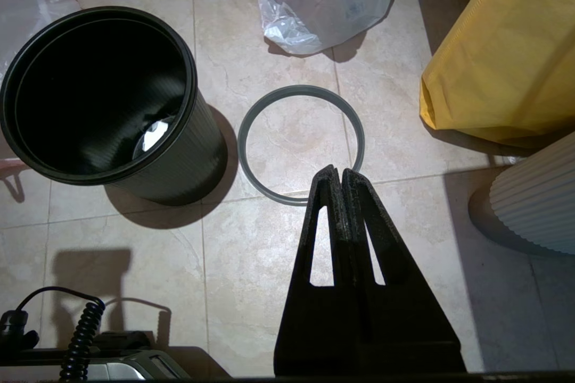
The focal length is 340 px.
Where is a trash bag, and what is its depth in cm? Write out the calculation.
Pixel: (307, 25)
Edge pixels: (262, 27), (369, 27)
Size in pixels = 369 - 262 = 107 px
Actual size ≈ 23.2 cm
Depth = focal length * actual size / size in pixels = 340 * 23.2 / 107 = 73.7 cm
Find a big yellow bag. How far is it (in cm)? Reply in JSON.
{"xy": [542, 61], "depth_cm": 43.5}
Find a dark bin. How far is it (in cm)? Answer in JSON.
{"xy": [99, 80], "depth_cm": 55.4}
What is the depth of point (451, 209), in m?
0.668
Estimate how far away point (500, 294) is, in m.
0.632
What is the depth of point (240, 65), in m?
0.739
